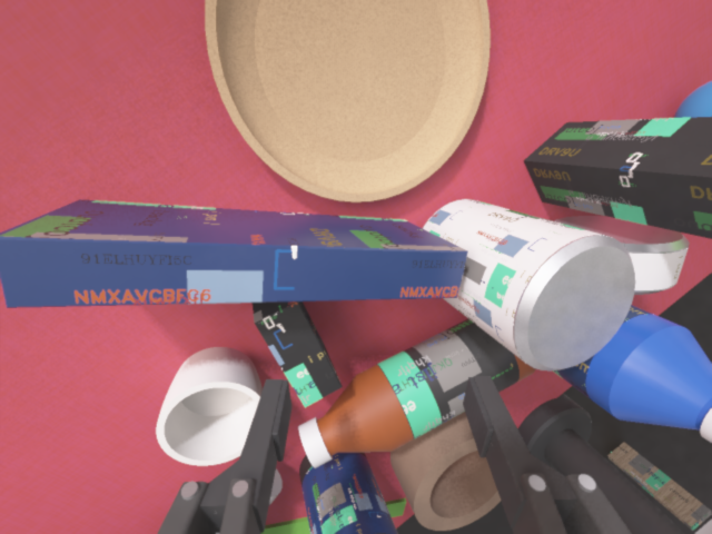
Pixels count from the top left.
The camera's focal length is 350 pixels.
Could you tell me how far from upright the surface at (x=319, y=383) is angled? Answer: 90 degrees
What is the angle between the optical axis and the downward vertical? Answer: 27 degrees
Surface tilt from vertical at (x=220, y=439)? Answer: 4 degrees
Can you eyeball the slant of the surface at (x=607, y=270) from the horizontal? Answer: 0 degrees
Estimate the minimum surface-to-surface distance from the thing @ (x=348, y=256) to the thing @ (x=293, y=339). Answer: 0.012 meters
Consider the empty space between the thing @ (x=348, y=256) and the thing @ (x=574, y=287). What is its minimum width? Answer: 0.011 meters
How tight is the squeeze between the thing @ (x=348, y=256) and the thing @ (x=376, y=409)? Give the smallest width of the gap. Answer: 0.066 meters
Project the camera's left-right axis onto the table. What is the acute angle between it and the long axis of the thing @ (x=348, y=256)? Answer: 7 degrees
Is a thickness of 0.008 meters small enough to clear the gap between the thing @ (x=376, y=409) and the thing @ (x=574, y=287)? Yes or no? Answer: Yes
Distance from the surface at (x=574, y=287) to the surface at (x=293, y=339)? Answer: 0.143 meters
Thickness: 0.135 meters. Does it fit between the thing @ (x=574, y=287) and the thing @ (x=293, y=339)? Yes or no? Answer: No
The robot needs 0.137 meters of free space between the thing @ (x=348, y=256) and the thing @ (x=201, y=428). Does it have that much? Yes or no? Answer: No
